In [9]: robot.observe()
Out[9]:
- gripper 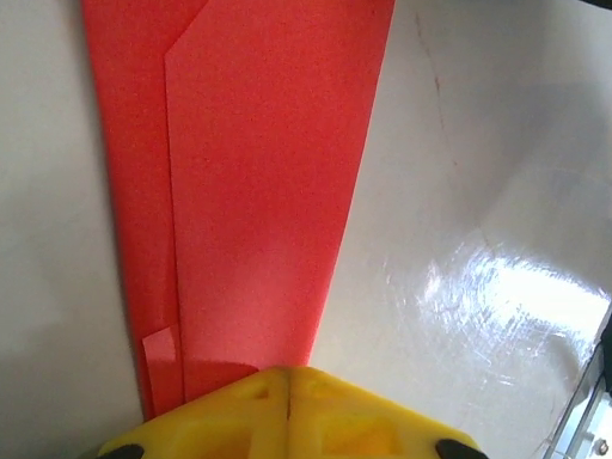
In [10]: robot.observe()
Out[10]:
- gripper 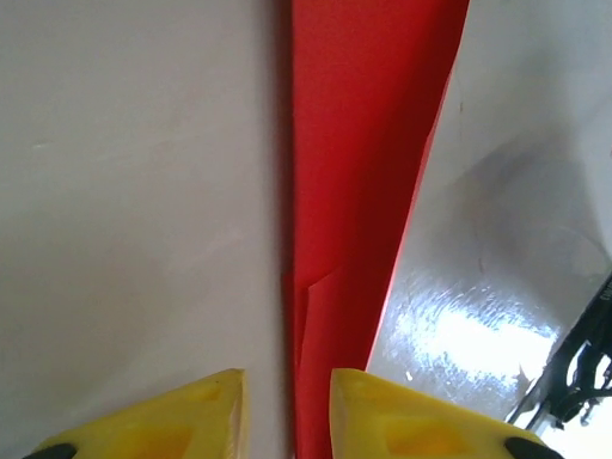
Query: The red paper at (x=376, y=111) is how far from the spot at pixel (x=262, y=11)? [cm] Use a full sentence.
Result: The real-world distance between the spot at pixel (x=262, y=11) and the red paper at (x=376, y=111) is approximately 4.6 cm.
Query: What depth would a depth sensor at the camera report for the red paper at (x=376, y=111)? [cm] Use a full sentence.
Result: The picture puts the red paper at (x=376, y=111) at a depth of 13.6 cm.
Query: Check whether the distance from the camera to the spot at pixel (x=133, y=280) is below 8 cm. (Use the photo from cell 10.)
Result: nope
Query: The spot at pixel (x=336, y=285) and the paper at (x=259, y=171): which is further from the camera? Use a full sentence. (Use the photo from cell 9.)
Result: For the spot at pixel (x=336, y=285) versus the paper at (x=259, y=171), the deeper object is the spot at pixel (x=336, y=285).
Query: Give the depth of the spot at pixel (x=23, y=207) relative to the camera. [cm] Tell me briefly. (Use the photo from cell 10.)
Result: The depth of the spot at pixel (x=23, y=207) is 7.9 cm.
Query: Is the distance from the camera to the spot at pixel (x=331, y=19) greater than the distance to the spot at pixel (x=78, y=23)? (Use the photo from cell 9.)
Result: yep
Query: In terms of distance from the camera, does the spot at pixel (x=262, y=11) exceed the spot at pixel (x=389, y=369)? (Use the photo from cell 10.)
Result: nope
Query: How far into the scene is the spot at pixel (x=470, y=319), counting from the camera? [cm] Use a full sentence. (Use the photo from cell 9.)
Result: From the lens, the spot at pixel (x=470, y=319) is about 15.3 cm away.
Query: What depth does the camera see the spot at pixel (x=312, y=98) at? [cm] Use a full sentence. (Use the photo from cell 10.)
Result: The range from the camera to the spot at pixel (x=312, y=98) is 11.8 cm.
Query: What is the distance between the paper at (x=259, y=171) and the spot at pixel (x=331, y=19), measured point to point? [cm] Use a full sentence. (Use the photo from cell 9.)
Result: Going straight from the paper at (x=259, y=171) to the spot at pixel (x=331, y=19) covers 3.2 cm.
